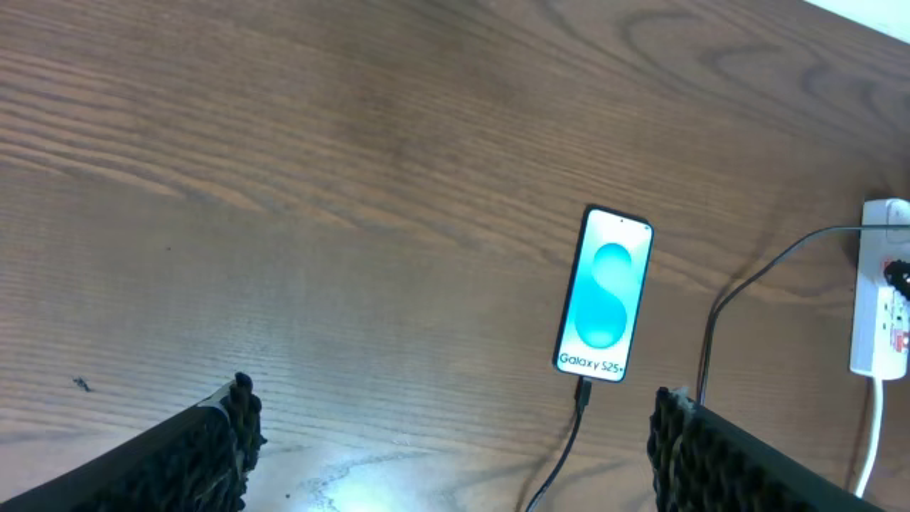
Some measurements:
**What's the biggest dimension of the phone at (592, 350)? [centimeters]**
15.8

**Depth of the phone at (592, 350) from the viewer? [centimeters]**
43.8

**what depth is the white adapter at (879, 346) at
[centimeters]**
51.3

